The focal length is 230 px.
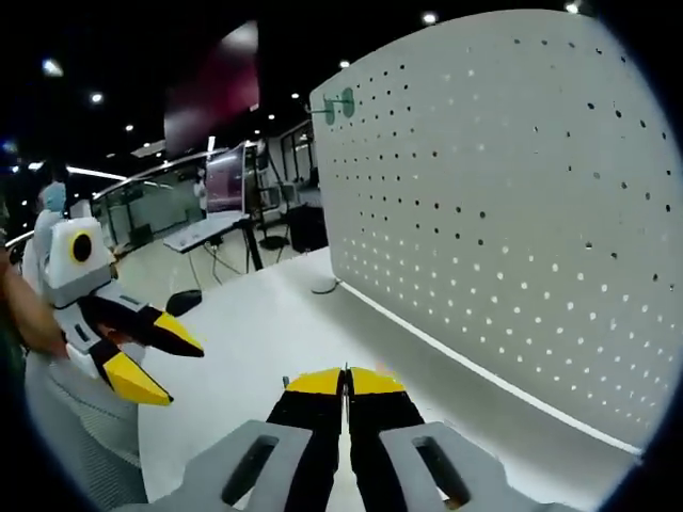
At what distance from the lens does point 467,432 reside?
14.9 cm

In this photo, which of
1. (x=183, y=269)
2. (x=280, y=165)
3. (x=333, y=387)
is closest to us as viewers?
(x=333, y=387)

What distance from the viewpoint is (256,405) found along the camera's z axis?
0.208m

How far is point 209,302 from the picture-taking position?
42.9cm

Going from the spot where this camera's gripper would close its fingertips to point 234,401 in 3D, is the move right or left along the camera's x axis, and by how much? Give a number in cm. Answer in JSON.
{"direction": "left", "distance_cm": 14.5}

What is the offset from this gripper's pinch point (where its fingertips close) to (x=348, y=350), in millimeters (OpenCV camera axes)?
(-7, 60, 159)

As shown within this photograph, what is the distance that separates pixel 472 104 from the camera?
13.1 centimetres

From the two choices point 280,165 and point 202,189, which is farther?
point 280,165

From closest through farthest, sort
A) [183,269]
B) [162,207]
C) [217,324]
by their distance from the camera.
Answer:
[217,324] < [183,269] < [162,207]

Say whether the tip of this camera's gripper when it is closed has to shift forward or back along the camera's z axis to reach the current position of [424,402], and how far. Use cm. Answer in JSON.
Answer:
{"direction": "forward", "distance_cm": 6.9}

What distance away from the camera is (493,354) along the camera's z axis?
192mm

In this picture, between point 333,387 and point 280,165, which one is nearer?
point 333,387

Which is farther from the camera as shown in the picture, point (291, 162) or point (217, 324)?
point (291, 162)

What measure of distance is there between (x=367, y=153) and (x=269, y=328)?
30.0 cm

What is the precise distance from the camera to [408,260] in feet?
0.883

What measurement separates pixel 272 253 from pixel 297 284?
274.9 cm

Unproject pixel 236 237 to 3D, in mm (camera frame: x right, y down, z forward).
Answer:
(-2169, -531, 4107)

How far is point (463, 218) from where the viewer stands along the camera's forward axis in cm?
18.6

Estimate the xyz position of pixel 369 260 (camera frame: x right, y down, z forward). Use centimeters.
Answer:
(3.7, -0.5, 33.9)

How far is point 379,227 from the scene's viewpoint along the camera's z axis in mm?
296

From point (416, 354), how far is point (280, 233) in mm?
3872

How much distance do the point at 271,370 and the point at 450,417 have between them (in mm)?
222

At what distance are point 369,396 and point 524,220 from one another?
6.64 inches

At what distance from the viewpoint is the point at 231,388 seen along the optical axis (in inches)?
9.01

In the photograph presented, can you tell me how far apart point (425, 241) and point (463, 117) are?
0.138 meters

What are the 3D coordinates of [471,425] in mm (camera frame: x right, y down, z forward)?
(126, 161, 156)

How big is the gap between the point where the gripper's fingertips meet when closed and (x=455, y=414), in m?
0.149
